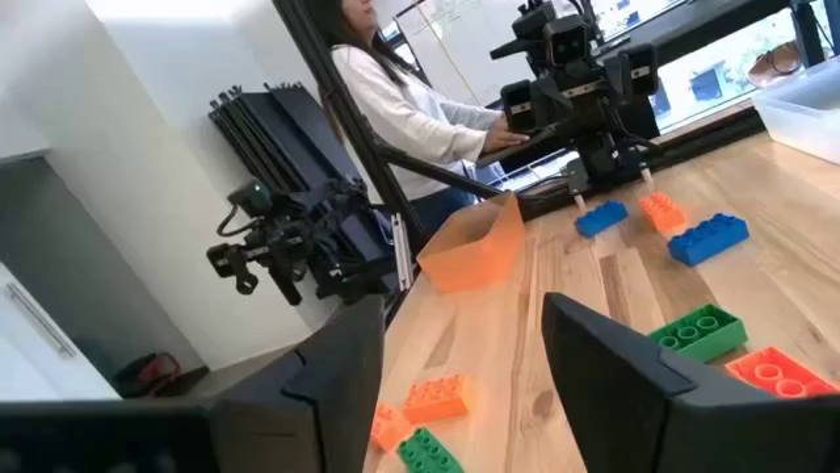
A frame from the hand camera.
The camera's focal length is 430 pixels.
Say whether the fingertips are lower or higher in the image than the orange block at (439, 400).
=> The fingertips are higher in the image.
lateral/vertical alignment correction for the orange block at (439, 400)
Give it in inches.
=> You'd go 0.0 in to the left and 8.8 in down.
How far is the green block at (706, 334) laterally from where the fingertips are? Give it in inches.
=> Looks like 7.6 in to the right.
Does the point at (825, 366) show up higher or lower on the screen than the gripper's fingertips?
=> In the photo, the point at (825, 366) appears lower than the gripper's fingertips.
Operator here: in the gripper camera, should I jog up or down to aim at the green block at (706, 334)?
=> Nudge it down.
